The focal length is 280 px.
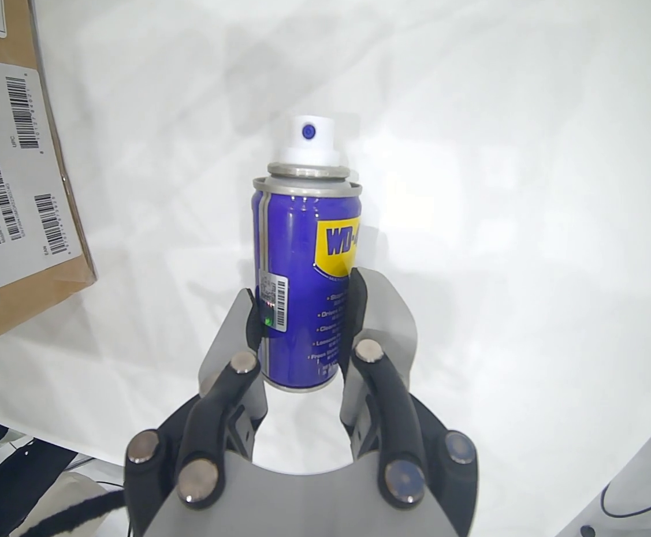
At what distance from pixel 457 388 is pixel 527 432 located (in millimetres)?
62

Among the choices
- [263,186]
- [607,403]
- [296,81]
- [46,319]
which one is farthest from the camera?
[46,319]

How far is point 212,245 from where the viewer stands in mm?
160

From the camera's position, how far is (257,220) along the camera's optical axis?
10.2cm

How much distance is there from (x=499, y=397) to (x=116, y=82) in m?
0.279

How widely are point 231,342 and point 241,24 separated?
13.3cm

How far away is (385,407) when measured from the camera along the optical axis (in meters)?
0.070

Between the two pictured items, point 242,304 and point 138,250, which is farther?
point 138,250

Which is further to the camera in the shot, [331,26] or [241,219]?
[241,219]

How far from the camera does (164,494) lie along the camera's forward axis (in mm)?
57

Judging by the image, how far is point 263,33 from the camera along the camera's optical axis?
0.381ft

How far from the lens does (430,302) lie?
0.154 m

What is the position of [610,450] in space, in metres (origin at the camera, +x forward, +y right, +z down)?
(0.175, 0.197, 0.125)

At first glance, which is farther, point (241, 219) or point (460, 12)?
point (241, 219)

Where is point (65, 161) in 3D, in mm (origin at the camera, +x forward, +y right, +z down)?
(151, -151, -62)

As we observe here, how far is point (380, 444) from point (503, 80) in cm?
14.1

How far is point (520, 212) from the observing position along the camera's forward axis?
0.130 metres

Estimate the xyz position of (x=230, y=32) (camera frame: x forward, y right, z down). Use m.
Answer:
(0.117, -0.041, -0.103)

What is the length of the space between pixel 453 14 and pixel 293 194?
0.321 ft

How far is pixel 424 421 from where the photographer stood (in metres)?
0.075

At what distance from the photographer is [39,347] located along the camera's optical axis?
0.221 metres

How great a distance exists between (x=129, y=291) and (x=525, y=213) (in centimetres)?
23.7

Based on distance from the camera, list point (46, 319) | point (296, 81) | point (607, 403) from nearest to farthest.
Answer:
point (296, 81) < point (607, 403) < point (46, 319)
